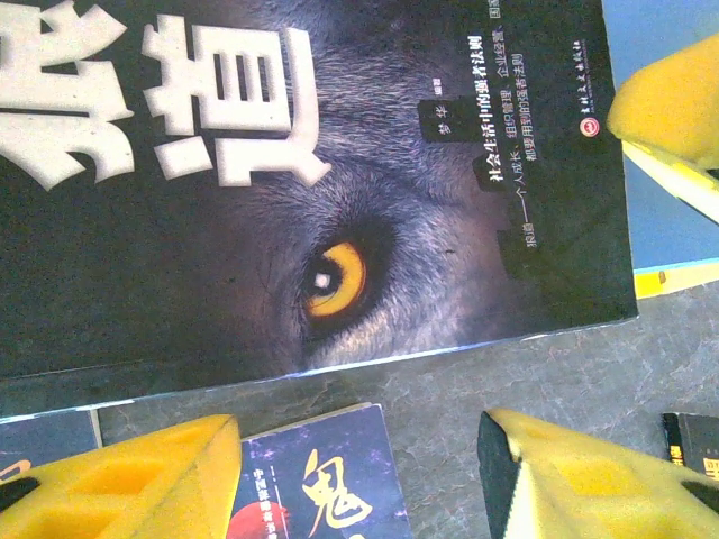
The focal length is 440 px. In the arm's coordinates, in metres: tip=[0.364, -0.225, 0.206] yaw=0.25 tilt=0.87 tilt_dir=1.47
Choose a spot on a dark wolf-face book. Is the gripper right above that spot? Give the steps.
Dark wolf-face book: at (255, 190)
Going straight down, the gripper lands at: (251, 434)
Gap right in the image ≈ -0.025 m
Gap up in the image ≈ 0.059 m
Image right, in the arm's axes = (cos(yaw), sin(yaw)) = (cos(0.25), sin(0.25)) = (0.969, 0.247)
Image up, in the arm's axes = (-sin(yaw), cos(yaw)) = (-0.247, 0.969)
Move = gap right × image right + gap up × image up = -0.025 × (0.969, 0.247) + 0.059 × (-0.247, 0.969) = (-0.039, 0.051) m
Goal = tip + move = (0.364, -0.225) + (-0.039, 0.051) = (0.325, -0.174) m
Distance to move = √((-0.039)² + 0.051²) = 0.064 m
Lined up (within 0.02 m)? 0.064 ≥ 0.02, so no
